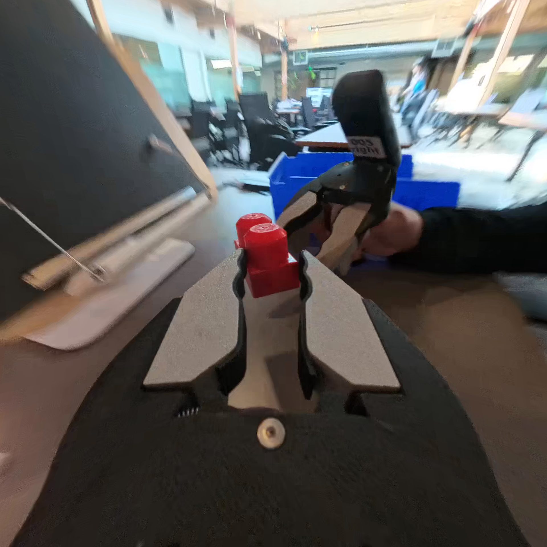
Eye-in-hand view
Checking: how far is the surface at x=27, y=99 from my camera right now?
Its depth is about 0.191 metres.
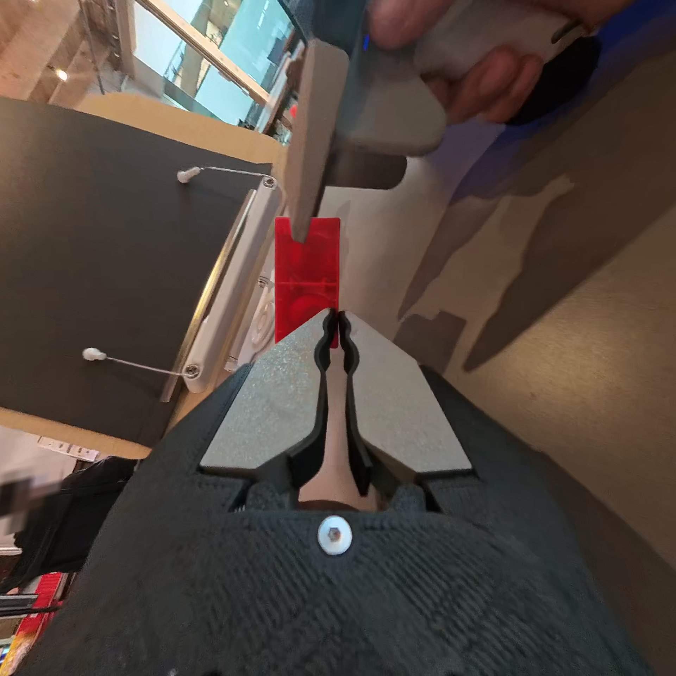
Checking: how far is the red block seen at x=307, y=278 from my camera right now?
Its depth is about 0.138 metres.
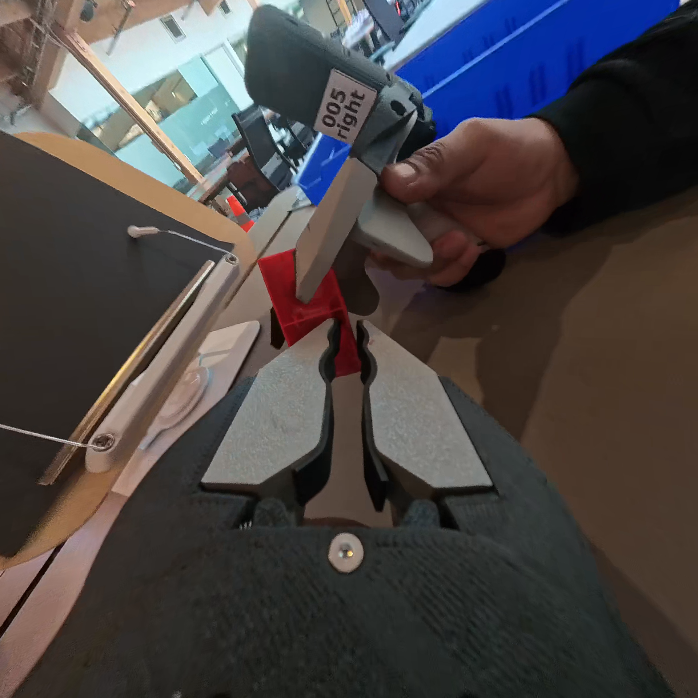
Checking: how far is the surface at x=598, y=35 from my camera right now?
Its depth is about 0.198 metres.
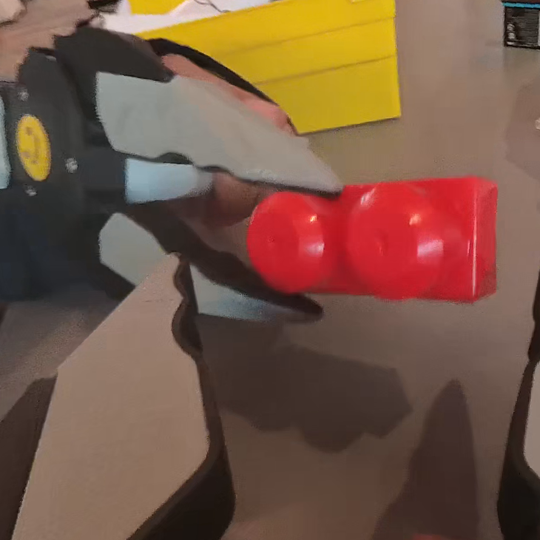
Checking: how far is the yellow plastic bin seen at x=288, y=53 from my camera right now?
Its depth is about 0.365 metres.
